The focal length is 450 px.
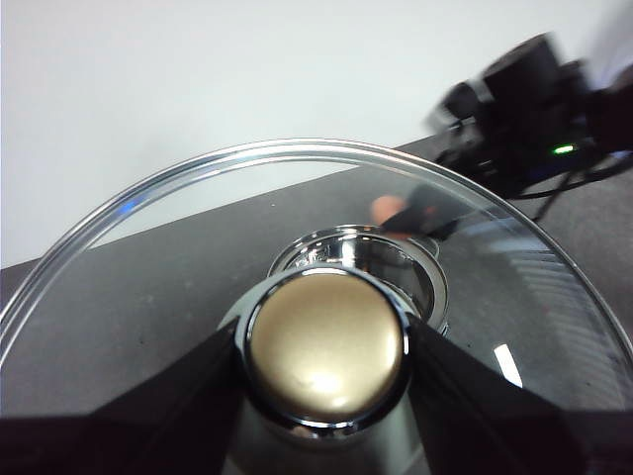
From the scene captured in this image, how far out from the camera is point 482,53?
103.1cm

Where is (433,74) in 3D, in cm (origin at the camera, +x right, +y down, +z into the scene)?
(24.6, -36.6, 100.8)

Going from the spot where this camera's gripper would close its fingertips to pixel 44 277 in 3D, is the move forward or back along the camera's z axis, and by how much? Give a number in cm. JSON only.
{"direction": "forward", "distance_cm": 4.5}

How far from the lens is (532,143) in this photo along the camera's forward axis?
328mm

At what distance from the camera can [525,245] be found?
199mm

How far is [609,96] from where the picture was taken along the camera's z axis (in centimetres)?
29.3

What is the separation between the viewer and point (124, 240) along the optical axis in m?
0.87

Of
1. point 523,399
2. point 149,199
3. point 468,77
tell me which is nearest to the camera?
point 523,399

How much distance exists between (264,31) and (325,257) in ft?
1.35

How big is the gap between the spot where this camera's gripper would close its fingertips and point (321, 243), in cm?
51.0

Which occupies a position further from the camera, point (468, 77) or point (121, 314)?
point (468, 77)

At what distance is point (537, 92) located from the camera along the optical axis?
1.018 ft

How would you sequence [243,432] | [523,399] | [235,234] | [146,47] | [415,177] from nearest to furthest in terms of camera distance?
[523,399] → [243,432] → [415,177] → [146,47] → [235,234]

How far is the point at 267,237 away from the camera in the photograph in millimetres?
860

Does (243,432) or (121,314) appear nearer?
(243,432)

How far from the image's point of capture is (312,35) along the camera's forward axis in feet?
2.66

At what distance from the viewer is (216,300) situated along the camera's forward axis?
2.450 feet

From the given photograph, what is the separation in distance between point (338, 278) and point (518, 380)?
60.3 cm

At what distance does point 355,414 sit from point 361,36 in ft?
2.88

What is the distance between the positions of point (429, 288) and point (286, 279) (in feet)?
1.70

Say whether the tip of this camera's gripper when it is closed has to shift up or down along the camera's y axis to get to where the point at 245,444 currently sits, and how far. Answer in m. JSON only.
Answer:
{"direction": "down", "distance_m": 0.024}

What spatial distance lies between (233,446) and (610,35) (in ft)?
4.75

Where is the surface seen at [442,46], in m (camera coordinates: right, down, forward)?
(0.254, -0.411, 0.965)

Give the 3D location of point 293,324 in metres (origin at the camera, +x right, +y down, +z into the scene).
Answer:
(-0.007, 0.020, 0.103)

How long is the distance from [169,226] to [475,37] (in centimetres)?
76.9

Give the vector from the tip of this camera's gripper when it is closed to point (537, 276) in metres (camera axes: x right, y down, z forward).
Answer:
(0.093, -0.010, 0.063)

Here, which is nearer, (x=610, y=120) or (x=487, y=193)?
(x=487, y=193)
